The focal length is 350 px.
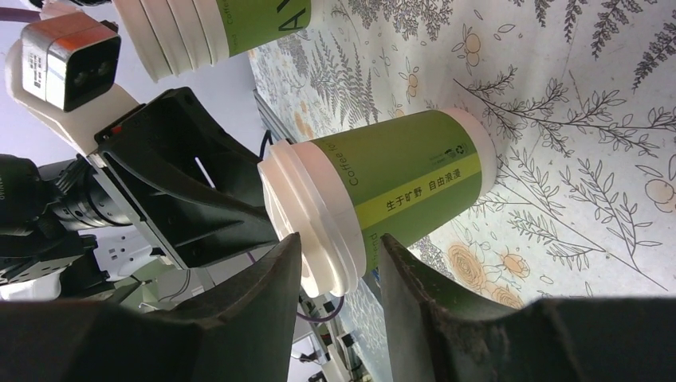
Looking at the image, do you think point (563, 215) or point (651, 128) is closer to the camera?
point (651, 128)

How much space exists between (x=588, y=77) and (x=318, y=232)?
0.409ft

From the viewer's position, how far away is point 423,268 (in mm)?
100

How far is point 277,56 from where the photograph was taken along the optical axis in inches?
19.93

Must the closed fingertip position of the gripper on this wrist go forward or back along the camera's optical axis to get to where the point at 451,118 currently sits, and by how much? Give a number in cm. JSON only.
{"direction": "forward", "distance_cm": 4.6}

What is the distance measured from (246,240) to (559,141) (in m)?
0.19

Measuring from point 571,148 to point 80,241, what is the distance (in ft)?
1.17

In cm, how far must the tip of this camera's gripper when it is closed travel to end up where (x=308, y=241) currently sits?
1.3

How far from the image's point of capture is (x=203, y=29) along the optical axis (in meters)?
0.26

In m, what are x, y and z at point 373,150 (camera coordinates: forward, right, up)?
(0.170, 0.016, 0.022)

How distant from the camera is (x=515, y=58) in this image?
0.16 meters

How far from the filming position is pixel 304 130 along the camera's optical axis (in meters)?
0.53

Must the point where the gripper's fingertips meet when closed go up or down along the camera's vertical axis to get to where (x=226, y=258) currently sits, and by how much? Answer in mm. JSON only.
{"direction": "down", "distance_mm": 25}

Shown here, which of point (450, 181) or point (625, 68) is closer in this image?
point (625, 68)

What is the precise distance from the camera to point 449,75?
203mm

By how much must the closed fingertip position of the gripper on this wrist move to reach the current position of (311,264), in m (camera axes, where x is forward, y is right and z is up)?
(0.005, -0.013, -0.013)

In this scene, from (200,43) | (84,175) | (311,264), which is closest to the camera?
(311,264)

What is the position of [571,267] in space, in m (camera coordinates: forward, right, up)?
(0.177, 0.119, -0.038)

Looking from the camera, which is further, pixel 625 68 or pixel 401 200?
pixel 401 200

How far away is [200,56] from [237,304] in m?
0.27

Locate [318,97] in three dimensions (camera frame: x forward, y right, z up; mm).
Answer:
(418, -28, 118)

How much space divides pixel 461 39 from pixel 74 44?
0.20 meters

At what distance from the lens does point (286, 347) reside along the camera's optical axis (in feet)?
0.35

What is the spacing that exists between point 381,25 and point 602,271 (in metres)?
0.20

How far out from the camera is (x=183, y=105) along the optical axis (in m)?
0.24

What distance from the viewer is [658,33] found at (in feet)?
0.36

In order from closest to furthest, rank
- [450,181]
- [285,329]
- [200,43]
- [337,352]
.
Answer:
[285,329]
[450,181]
[200,43]
[337,352]
